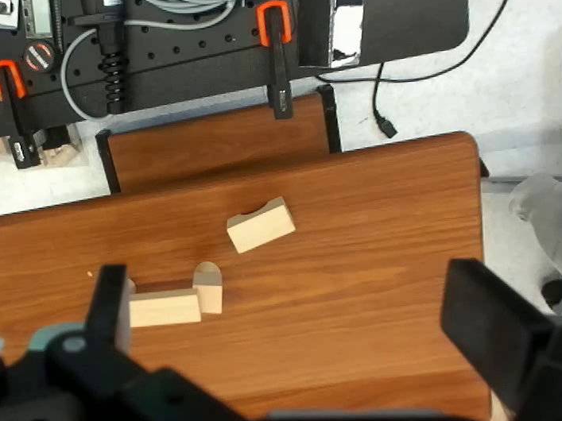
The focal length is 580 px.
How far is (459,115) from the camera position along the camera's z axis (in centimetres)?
139.7

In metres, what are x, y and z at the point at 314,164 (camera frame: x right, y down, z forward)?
(0.032, -0.046, 0.596)

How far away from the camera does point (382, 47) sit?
0.576 m

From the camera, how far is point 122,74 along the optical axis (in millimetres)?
552

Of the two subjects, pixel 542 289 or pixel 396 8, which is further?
pixel 542 289

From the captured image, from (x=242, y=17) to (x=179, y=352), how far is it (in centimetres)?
37.1

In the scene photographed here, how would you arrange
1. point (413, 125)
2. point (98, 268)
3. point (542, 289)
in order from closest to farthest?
point (98, 268) → point (413, 125) → point (542, 289)

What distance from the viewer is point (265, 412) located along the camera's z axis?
69.4 cm

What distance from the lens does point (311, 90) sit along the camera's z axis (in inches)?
53.33

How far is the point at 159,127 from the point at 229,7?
812 millimetres

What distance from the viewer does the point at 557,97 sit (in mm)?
1383

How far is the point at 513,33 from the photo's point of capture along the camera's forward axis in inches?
52.58

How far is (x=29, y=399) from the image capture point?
0.104 metres

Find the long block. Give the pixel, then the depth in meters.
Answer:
(165, 308), 0.557 meters

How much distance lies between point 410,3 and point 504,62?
0.878m

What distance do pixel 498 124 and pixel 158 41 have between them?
1044 mm

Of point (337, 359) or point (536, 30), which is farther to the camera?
point (536, 30)

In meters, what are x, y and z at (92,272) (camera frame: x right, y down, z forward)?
(-0.207, 0.069, 0.619)
